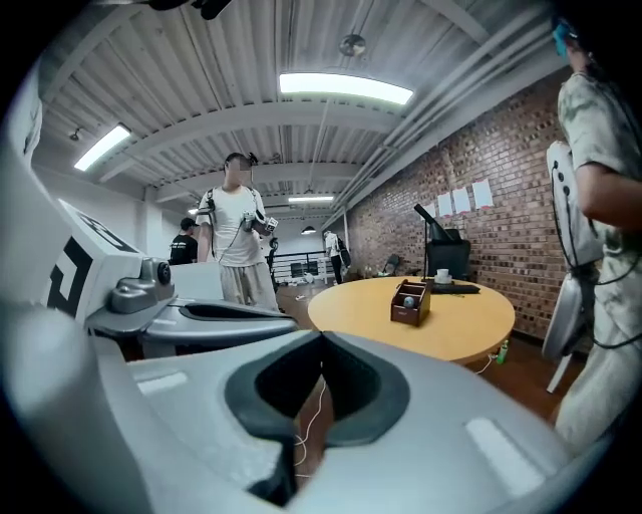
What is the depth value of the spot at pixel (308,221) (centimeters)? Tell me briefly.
Looking through the camera, the spot at pixel (308,221) is about 535.8 cm away.
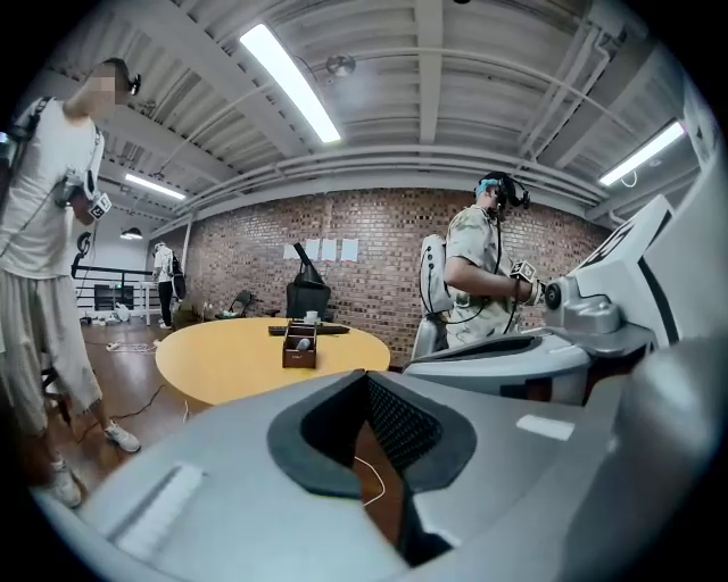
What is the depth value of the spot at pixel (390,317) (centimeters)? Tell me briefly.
Looking through the camera, the spot at pixel (390,317) is about 205.8 cm away.
